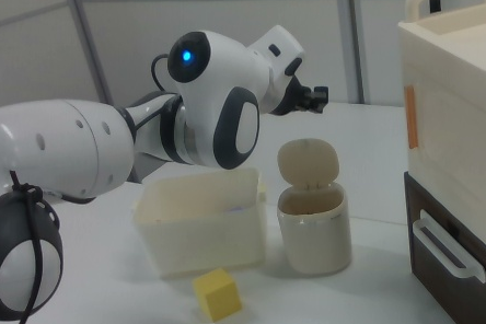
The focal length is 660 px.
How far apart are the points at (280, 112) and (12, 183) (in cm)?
50.0
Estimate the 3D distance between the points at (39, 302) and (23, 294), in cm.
2.6
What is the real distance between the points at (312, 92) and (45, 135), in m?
0.512
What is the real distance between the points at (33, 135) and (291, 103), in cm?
47.6
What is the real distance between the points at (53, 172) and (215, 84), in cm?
28.4
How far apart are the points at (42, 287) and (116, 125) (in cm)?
20.8
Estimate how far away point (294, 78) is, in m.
1.044
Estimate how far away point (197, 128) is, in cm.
89.2
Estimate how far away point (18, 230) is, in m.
0.585
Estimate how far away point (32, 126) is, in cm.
64.2
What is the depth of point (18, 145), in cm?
62.6
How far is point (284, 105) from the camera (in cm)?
103.4
